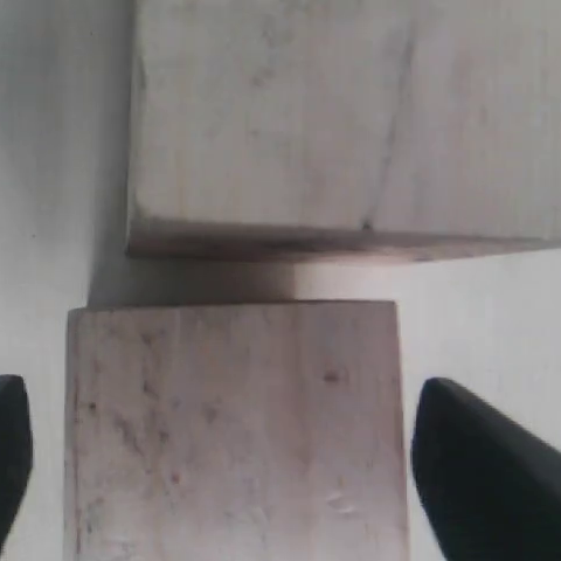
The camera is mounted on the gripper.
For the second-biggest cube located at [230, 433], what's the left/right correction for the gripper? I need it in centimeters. 0.2 centimetres to the right.
